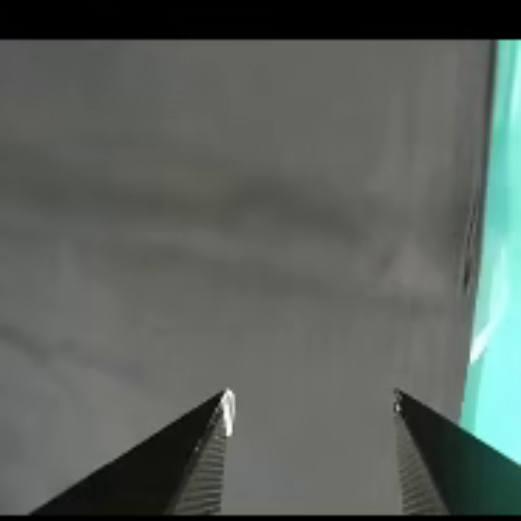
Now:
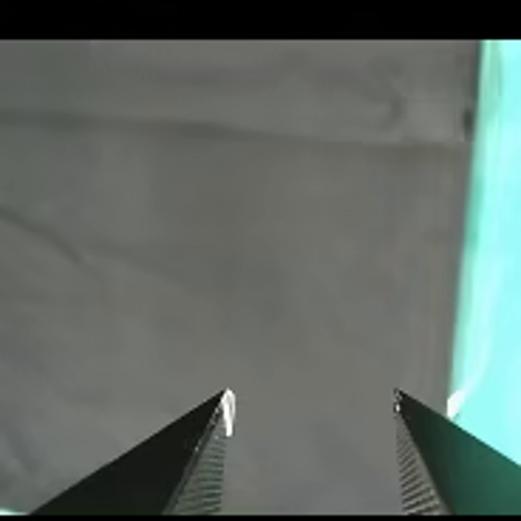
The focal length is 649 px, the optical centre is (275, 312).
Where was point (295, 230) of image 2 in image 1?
[294, 360]
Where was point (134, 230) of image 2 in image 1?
[120, 343]
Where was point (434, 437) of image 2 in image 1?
on the gripper
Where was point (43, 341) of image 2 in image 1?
[29, 437]
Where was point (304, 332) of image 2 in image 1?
[302, 457]
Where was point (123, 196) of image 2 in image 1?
[107, 309]
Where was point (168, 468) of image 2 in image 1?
on the gripper
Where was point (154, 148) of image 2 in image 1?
[140, 265]
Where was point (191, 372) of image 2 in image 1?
hidden
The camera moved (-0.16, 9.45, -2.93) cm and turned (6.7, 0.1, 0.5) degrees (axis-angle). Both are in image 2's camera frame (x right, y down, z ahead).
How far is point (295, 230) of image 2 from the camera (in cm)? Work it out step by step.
In image 1: (294, 360)
Lens distortion: small
With the camera's turn undone = (294, 360) rotated by (-6.7, -0.1, -0.5) degrees = (294, 437)
Disparity in y = 437 − 230 = 207 px
Pixels from centre = 437 − 312 = 125 px
Depth = (focal length × move down − pixels from centre × move ahead) ÷ disparity = (649 × 9.45 − 125 × (-2.93)) ÷ 207 = (6133.05 − (-366.25)) ÷ 207 = 6499.3 ÷ 207 = 31.4 cm
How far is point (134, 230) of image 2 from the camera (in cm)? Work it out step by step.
In image 1: (120, 343)
Lens distortion: small
With the camera's turn undone = (120, 343) rotated by (-6.7, -0.1, -0.5) degrees = (117, 421)
Disparity in y = 421 − 230 = 191 px
Pixels from centre = 421 − 312 = 109 px
Depth = (focal length × move down − pixels from centre × move ahead) ÷ disparity = (649 × 9.45 − 109 × (-2.93)) ÷ 191 = (6133.05 − (-319.37)) ÷ 191 = 6452.42 ÷ 191 = 33.8 cm
